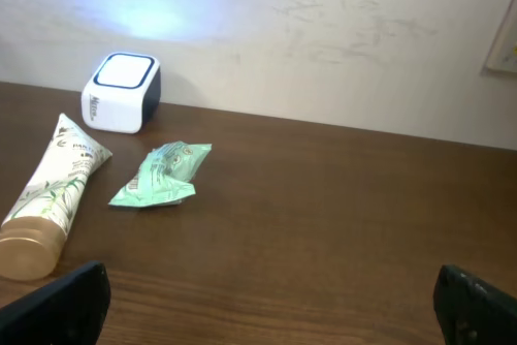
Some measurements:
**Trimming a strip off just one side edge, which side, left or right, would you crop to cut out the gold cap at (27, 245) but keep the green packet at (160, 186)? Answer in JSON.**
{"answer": "left"}

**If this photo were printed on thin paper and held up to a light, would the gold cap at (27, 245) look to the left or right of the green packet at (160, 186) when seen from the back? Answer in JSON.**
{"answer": "right"}

